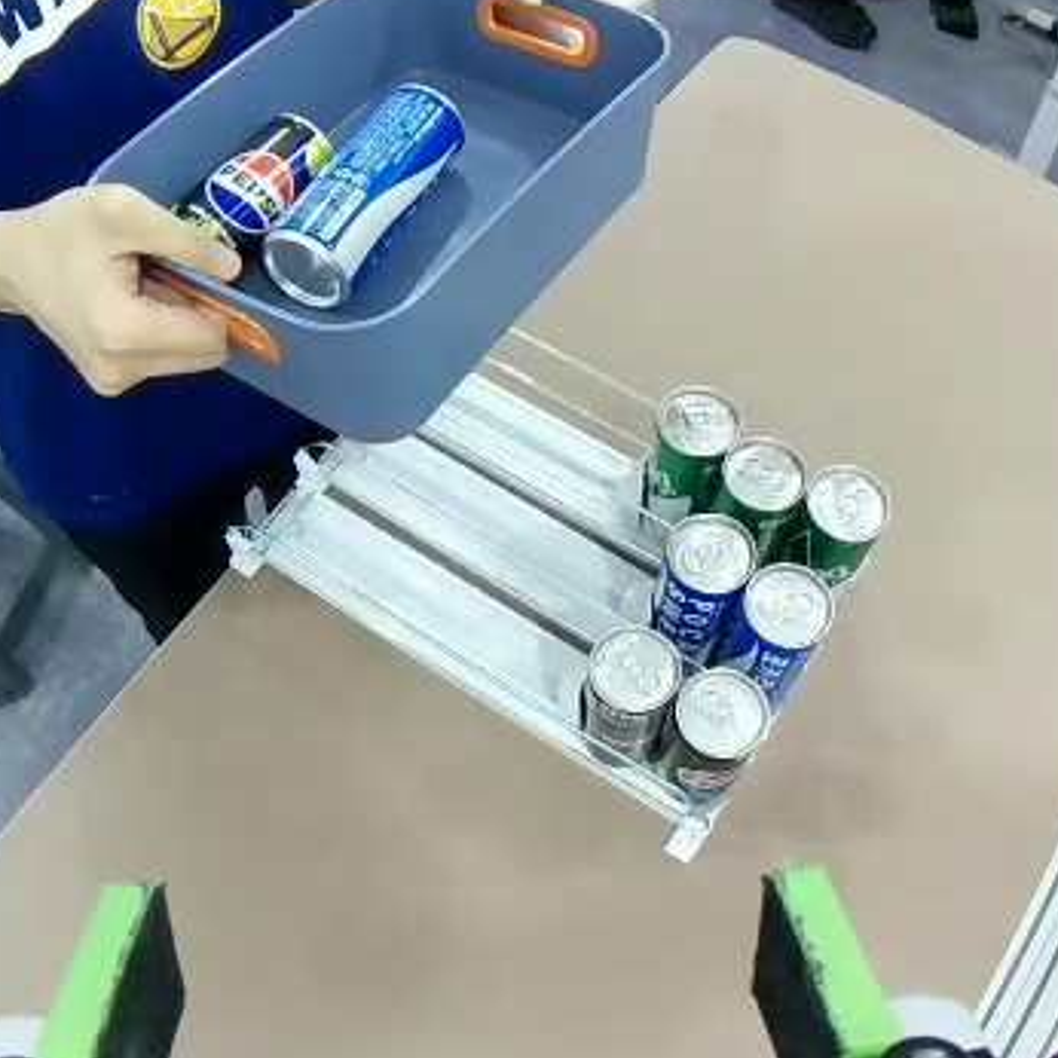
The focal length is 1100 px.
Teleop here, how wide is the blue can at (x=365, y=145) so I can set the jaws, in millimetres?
49
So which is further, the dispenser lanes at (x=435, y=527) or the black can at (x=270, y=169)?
dispenser lanes
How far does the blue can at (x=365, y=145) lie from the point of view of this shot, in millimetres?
540
